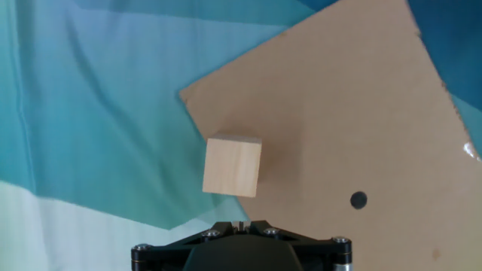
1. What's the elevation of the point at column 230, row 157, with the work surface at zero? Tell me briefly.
It's 6.3 cm up.
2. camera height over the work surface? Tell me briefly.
It's 42.2 cm up.
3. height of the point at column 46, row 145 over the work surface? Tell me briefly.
It's 0.0 cm up.
